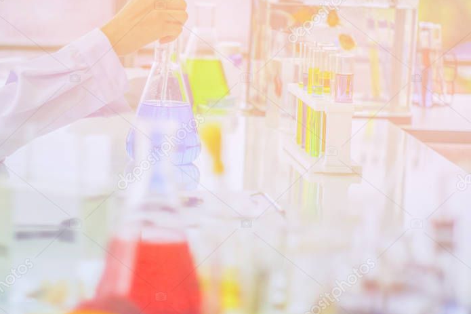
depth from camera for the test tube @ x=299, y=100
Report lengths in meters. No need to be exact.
Approximately 1.9 m.

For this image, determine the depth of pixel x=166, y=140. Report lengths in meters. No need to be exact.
Approximately 1.8 m.

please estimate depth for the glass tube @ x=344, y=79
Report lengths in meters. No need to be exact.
Approximately 1.8 m.

